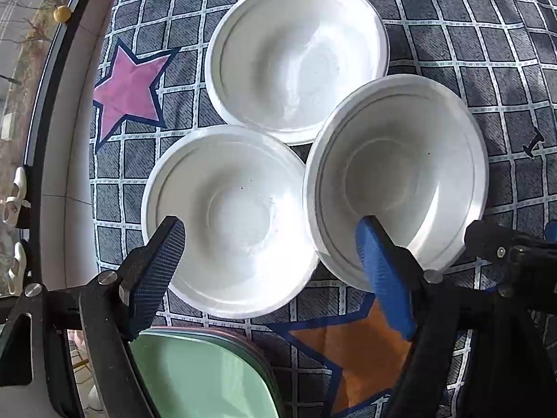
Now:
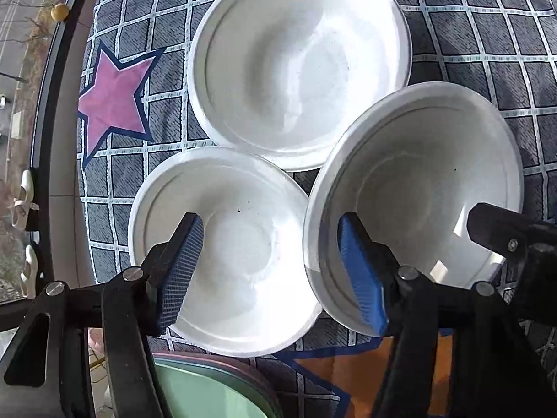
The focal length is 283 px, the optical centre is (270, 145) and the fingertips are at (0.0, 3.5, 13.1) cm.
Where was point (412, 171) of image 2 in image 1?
[391, 153]
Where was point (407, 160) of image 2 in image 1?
[386, 143]
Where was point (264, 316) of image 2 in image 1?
[263, 281]
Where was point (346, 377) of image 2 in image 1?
[337, 349]
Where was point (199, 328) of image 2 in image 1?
[201, 293]
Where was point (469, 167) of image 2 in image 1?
[440, 152]
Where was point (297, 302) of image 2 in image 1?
[293, 265]
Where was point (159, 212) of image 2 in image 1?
[169, 191]
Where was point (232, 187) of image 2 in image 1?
[237, 166]
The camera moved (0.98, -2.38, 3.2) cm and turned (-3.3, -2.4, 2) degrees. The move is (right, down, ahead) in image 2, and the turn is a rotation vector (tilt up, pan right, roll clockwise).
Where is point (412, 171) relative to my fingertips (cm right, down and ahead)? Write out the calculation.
Same point in image 1: (391, 153)
Lens distortion: large, but it mostly cancels out here
Without the rotation = (391, 153) rotated by (3.3, 2.4, -2) degrees = (405, 132)
Disparity in y = 132 - 171 = -39 px
Pixels from centre = 132 - 145 = -13 px
Depth = (focal length × move down - pixels from centre × move ahead) / disparity = (283 × (-2.38) - (-13) × 3.2) / (-39) = (-673.54 - (-41.6)) / (-39) = -631.94 / (-39) = 16.2 cm
Right of the camera ≈ 8.9 cm
Down from the camera ≈ 1.6 cm
From the fingertips = (right, down, depth) - fingertips = (8.9, 1.6, 16.2) - (0.0, 3.5, 13.1) = (8.9, -1.9, 3.1) cm
Between the fingers? no
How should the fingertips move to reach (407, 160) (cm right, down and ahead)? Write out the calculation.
Same point in image 1: (386, 143)
Lens distortion: large, but it mostly cancels out here
Without the rotation = (386, 143) rotated by (3.3, 2.4, -2) degrees = (400, 122)
Disparity in y = 122 - 160 = -38 px
Pixels from centre = 122 - 145 = -23 px
Depth = (focal length × move down - pixels from centre × move ahead) / disparity = (283 × (-2.38) - (-23) × 3.2) / (-38) = (-673.54 - (-73.6)) / (-38) = -599.94 / (-38) = 15.8 cm
Right of the camera ≈ 8.3 cm
Down from the camera ≈ 0.9 cm
From the fingertips = (right, down, depth) - fingertips = (8.3, 0.9, 15.8) - (0.0, 3.5, 13.1) = (8.3, -2.6, 2.7) cm
Between the fingers? no
